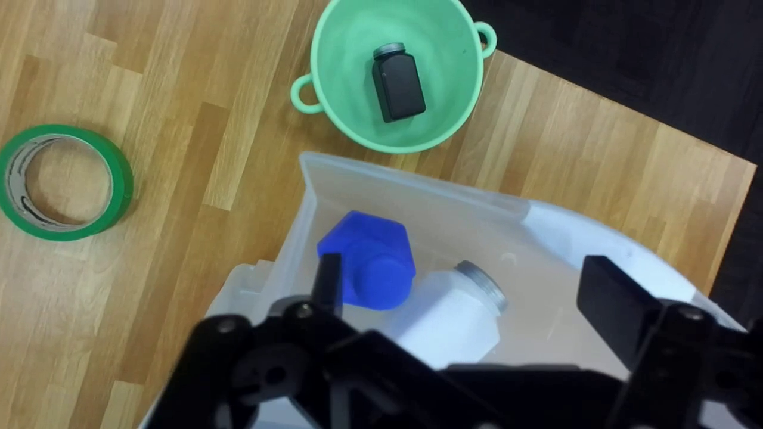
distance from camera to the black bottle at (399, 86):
40.5 centimetres.
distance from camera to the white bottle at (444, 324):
19.2 centimetres.
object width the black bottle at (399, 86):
4.1 centimetres.
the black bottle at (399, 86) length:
6.9 centimetres.
